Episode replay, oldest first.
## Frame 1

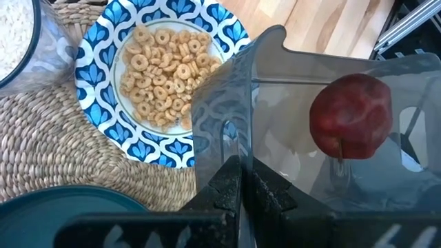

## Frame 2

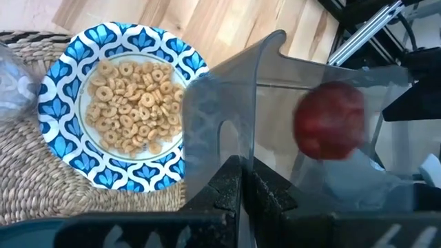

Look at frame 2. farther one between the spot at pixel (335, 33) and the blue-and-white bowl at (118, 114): the spot at pixel (335, 33)
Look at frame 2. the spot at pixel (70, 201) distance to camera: 0.247 m
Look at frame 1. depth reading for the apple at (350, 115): 0.171 m
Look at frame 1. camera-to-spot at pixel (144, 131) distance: 0.246 m
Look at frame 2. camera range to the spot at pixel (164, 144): 0.288 m
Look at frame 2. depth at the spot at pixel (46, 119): 0.199 m
